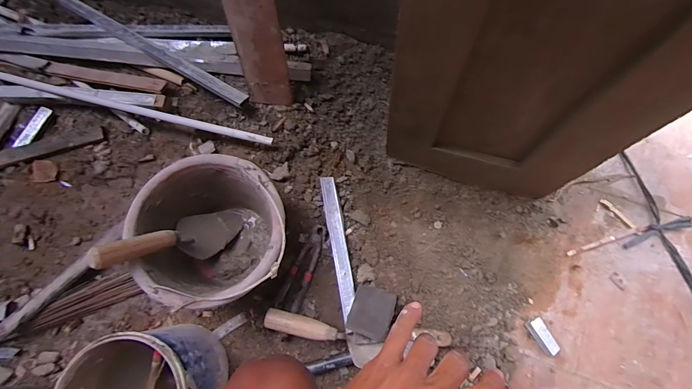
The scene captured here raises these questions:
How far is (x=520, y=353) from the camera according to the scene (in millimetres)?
667

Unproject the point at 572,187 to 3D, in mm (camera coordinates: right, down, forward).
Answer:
(508, -16, 764)

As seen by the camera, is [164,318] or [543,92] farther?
[164,318]

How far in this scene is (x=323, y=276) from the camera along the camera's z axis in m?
0.657

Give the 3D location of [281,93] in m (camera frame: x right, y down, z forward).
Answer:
(-0.138, -0.214, 0.722)

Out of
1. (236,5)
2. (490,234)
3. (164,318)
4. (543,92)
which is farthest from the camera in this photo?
(490,234)

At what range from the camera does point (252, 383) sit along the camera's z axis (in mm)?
325

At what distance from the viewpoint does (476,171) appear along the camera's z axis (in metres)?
0.738

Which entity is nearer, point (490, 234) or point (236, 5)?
point (236, 5)

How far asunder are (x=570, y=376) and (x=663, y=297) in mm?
259

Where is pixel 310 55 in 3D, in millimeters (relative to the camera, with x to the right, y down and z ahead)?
(-84, -332, 812)

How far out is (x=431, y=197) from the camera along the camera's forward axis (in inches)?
30.11

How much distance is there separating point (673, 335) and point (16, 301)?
1.286m

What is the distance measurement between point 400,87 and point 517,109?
177 mm

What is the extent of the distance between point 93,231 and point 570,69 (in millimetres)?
888

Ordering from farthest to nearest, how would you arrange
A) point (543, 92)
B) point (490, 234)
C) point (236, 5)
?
point (490, 234), point (236, 5), point (543, 92)

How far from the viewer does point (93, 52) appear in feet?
2.643

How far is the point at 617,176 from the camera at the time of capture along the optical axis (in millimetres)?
774

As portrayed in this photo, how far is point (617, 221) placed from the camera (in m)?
0.740

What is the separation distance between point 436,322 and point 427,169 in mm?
322

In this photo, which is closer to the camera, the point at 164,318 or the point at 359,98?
the point at 164,318

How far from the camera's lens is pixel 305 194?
70.1 centimetres

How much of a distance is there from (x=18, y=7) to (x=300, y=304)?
44.89 inches
